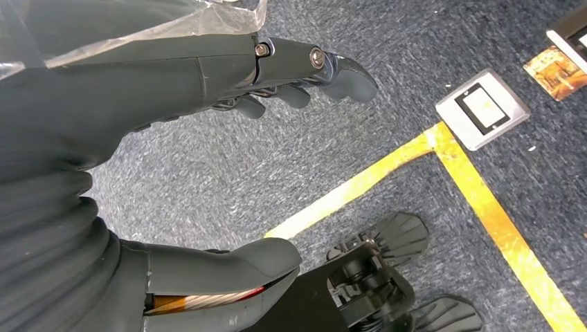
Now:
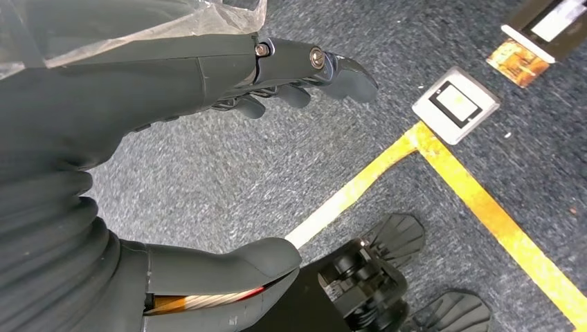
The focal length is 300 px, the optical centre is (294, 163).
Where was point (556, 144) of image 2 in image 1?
[582, 165]
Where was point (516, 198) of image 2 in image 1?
[529, 214]
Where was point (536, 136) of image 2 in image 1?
[562, 154]
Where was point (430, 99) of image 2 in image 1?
[456, 100]
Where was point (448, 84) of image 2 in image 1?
[478, 86]
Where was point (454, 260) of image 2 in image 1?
[454, 267]
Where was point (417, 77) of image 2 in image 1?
[445, 75]
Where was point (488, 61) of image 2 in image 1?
[525, 67]
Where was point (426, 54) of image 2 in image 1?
[459, 51]
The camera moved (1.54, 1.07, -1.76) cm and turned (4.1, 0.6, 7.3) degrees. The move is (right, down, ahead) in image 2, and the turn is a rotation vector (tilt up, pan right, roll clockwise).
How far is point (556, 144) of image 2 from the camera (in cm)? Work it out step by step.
Match in image 1: (582, 165)
Lens distortion: small
Without the rotation = (582, 165) rotated by (-4.1, -0.6, -7.3) degrees = (575, 150)
Parallax in x = 575 - 556 = 19 px
Pixels from centre = 575 - 294 = 281 px
Depth = (focal length × move right - pixels from centre × move ahead) / parallax = (300 × 1.54 - 281 × (-1.76)) / 19 = (462 - (-494.56)) / 19 = 956.56 / 19 = 50.3 cm
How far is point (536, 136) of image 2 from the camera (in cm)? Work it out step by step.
Match in image 1: (562, 154)
Lens distortion: small
Without the rotation = (562, 154) rotated by (-4.1, -0.6, -7.3) degrees = (554, 142)
Parallax in x = 554 - 536 = 18 px
Pixels from centre = 554 - 294 = 260 px
Depth = (focal length × move right - pixels from centre × move ahead) / parallax = (300 × 1.54 - 260 × (-1.76)) / 18 = (462 - (-457.6)) / 18 = 919.6 / 18 = 51.1 cm
